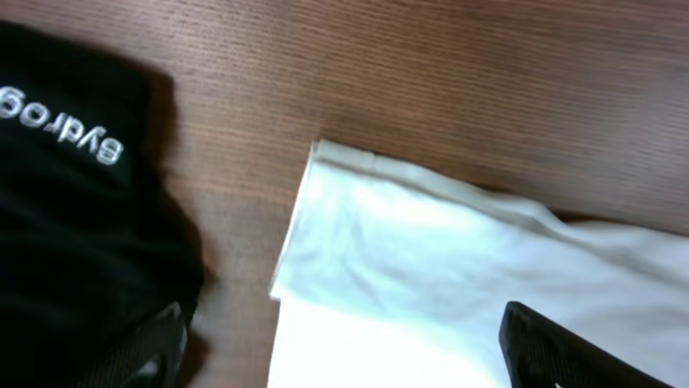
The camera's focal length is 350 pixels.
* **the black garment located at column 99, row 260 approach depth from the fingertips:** 0.051m
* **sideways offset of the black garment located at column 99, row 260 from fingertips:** 0.106m to the left
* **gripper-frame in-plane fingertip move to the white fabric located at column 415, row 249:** 0.036m to the right, then 0.029m down
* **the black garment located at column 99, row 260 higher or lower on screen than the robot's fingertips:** higher
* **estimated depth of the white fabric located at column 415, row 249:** 0.175m
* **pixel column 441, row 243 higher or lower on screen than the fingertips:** higher
